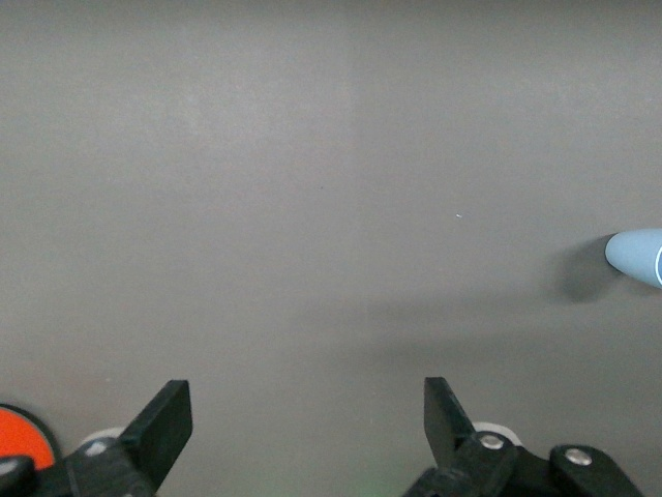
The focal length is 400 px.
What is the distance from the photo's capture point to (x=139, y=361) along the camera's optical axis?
1.885 ft

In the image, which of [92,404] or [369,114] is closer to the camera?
[369,114]

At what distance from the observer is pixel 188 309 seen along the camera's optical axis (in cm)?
56.5

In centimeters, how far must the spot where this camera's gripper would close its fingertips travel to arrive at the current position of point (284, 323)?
41.4

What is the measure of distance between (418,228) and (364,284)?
0.108 meters

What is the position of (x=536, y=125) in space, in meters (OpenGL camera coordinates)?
(0.275, 0.173, -0.543)

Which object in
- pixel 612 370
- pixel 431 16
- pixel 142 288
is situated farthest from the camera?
pixel 612 370

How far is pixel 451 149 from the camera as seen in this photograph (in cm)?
54.4

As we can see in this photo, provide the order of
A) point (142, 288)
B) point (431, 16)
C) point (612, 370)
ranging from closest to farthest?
point (431, 16), point (142, 288), point (612, 370)

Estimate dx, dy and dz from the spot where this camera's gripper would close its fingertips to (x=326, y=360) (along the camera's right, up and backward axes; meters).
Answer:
(-0.001, -0.094, -0.417)

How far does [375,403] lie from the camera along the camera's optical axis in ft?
1.944

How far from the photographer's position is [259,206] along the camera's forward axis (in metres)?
0.548

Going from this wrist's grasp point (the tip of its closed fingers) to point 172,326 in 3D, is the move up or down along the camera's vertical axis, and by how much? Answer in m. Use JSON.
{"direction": "down", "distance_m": 0.043}

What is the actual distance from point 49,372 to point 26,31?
18.07 inches

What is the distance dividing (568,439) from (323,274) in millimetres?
456

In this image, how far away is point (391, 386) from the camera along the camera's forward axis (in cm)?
58.9

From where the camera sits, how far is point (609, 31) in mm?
527

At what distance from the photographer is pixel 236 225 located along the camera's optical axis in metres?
0.551

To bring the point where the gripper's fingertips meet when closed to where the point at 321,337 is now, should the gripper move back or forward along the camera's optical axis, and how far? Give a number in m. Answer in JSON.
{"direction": "forward", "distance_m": 0.412}

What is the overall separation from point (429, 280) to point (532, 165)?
0.694 ft

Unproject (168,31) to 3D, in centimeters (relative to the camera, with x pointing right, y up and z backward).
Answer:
(-21.5, 28.6, -51.4)

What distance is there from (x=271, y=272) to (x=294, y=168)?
5.80 inches

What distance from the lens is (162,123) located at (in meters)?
0.529

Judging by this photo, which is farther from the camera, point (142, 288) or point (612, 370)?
point (612, 370)

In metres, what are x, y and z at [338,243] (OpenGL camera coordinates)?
(0.006, 0.013, -0.558)

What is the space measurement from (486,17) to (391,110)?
172mm

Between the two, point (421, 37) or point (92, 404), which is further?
point (92, 404)
